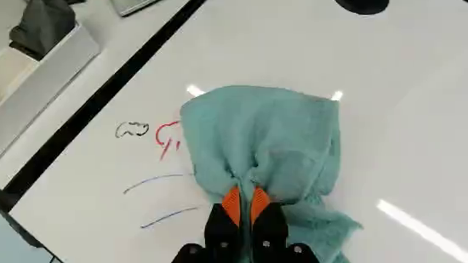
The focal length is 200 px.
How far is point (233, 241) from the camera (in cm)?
12.8
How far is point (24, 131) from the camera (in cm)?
28.9
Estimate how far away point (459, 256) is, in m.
0.197
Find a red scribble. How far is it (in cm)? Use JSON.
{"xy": [166, 133], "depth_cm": 23.4}
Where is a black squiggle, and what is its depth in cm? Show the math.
Pixel: (131, 128)
Endpoints: (114, 130), (149, 128)
Size in the image = sqrt((149 - 114)^2 + (130 - 128)^2) = 35 px
Actual size ≈ 4.0 cm
Depth = focal length * actual size / size in the image = 200 * 4.0 / 35 = 22.9 cm
